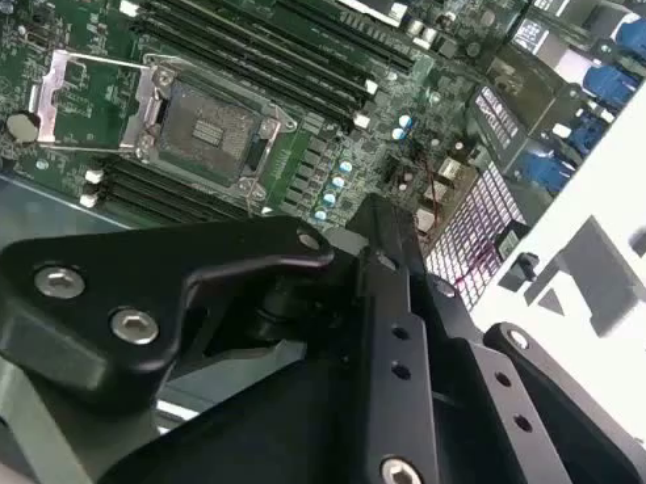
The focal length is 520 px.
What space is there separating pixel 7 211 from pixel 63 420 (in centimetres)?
33.6

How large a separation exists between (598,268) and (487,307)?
11.3cm

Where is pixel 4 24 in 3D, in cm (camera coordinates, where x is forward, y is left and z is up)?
(32.8, 19.5, 13.4)

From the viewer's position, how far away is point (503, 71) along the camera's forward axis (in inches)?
10.65

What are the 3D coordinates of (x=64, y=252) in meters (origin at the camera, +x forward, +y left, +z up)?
(0.078, 0.038, -0.002)

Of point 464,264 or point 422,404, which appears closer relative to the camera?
point 422,404

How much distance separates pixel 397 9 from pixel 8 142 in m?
0.284

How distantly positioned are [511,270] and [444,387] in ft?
0.423

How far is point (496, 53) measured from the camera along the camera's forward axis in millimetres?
309

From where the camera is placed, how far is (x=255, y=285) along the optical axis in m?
0.102

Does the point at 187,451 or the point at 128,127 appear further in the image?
the point at 128,127

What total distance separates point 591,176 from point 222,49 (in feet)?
0.755

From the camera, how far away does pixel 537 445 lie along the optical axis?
2.98 inches

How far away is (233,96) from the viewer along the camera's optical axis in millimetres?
337

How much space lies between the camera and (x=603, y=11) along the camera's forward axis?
29.1 cm

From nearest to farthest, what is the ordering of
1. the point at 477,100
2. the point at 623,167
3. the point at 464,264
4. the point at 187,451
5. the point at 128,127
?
the point at 187,451 → the point at 623,167 → the point at 464,264 → the point at 477,100 → the point at 128,127

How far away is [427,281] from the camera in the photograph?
0.123m

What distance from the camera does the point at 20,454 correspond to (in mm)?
78

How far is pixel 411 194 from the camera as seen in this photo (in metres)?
0.361

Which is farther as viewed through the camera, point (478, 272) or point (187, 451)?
point (478, 272)

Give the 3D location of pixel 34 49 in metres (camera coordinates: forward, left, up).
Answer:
(0.334, 0.181, 0.121)

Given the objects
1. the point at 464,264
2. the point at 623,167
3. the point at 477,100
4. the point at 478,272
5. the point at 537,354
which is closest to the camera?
the point at 537,354

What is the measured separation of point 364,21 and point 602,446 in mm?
277
